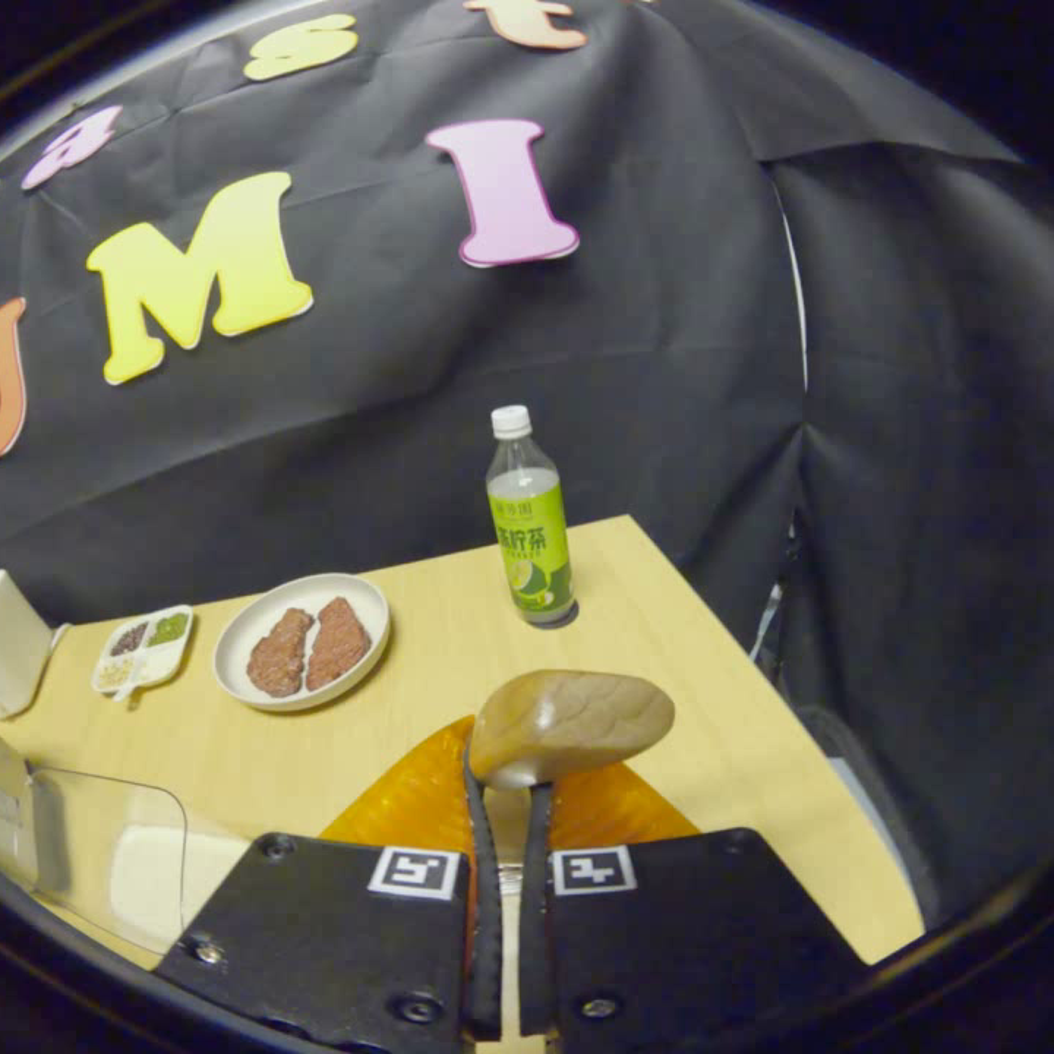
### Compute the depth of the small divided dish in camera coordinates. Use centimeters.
From the viewpoint of this photo, the small divided dish is 46.9 cm away.

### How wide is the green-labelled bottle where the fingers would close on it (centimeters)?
The green-labelled bottle measures 5.8 cm across.

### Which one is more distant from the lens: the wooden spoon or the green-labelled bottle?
Out of the wooden spoon and the green-labelled bottle, the one further from the camera is the green-labelled bottle.

